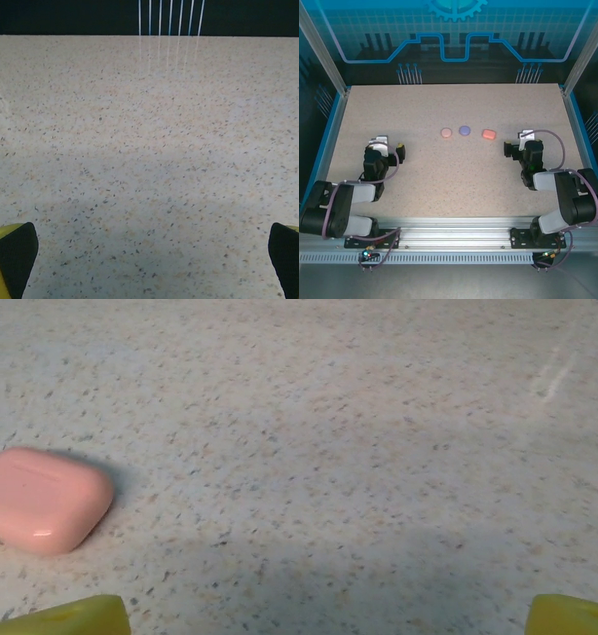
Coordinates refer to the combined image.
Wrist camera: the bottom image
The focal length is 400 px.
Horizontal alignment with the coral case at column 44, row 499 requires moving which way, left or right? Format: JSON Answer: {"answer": "left"}
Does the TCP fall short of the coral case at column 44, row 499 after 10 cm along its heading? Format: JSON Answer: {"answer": false}
